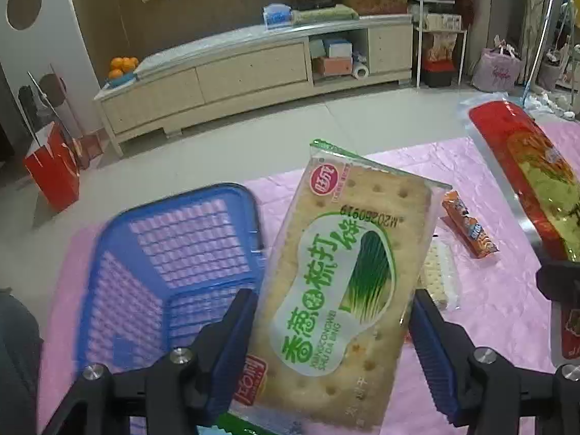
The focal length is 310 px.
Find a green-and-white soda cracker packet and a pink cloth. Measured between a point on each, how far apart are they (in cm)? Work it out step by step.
Green-and-white soda cracker packet: at (347, 278), depth ≈ 11.2 cm
Pink cloth: at (505, 329), depth ≈ 29.1 cm
Offset across the image ≈ 21.5 cm
Depth offset = 29.1 − 11.2 = 17.9 cm
Straight-line distance = √(offset across the image² + depth offset²) = √(21.5² + 17.9²) = 28.0 cm
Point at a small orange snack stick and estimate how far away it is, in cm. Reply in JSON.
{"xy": [470, 224], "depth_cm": 36.8}
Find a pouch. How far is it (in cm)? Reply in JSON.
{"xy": [552, 196], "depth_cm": 11.4}
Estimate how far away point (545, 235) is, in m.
0.110
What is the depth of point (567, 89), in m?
1.814
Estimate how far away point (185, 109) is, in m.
1.397
